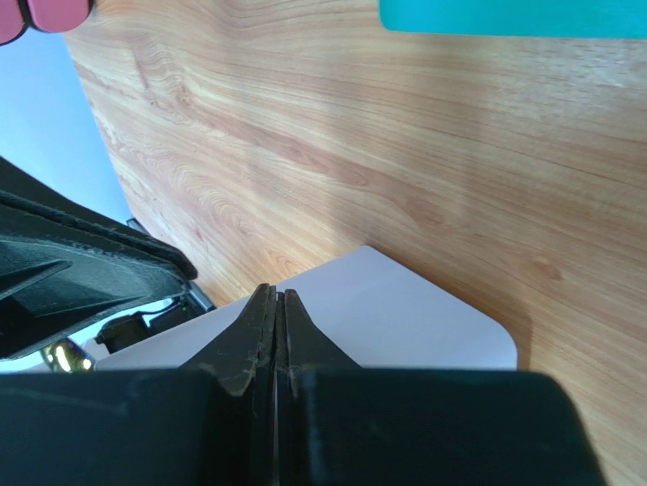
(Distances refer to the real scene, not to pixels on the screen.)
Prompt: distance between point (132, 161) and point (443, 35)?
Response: About 529 mm, straight-line.

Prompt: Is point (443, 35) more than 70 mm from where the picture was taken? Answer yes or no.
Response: Yes.

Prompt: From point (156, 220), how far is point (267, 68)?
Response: Somewhere around 439 mm.

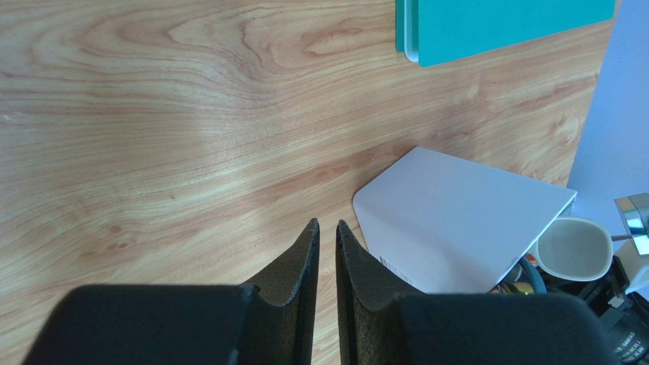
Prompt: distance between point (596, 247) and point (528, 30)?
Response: About 207 mm, straight-line.

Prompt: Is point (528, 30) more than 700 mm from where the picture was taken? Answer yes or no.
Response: No.

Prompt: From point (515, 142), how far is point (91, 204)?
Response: Somewhere around 464 mm.

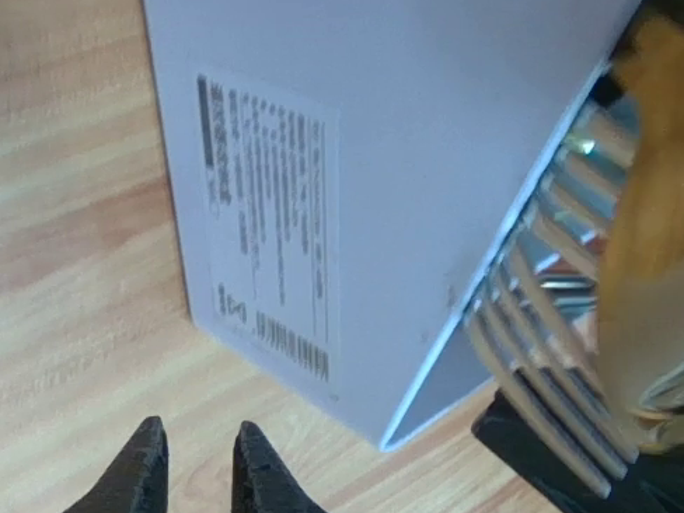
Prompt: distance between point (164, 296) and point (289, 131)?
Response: About 73 mm, straight-line.

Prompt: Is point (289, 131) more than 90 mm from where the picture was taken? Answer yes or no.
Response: Yes.

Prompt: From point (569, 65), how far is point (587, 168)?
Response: Somewhere around 20 mm.

